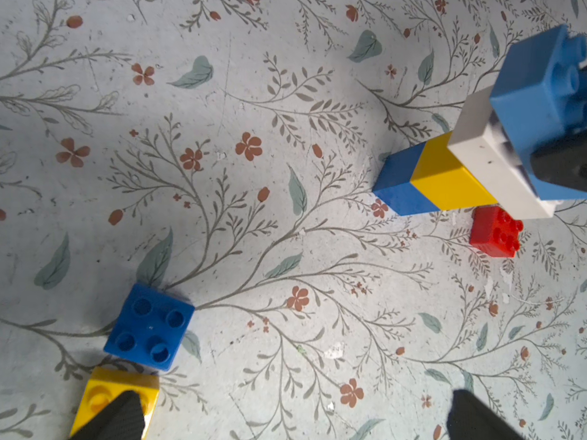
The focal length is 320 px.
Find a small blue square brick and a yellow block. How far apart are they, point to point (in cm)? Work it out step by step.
Small blue square brick: at (152, 323), depth ≈ 15.6 cm
Yellow block: at (443, 181), depth ≈ 18.1 cm
Offset in the image plane ≈ 16.9 cm
Depth offset = 18.1 − 15.6 = 2.5 cm
Distance = √(offset in the image plane² + depth offset²) = √(16.9² + 2.5²) = 17.1 cm
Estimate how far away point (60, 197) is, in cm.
15.9
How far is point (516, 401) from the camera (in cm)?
28.4
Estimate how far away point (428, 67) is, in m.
0.264
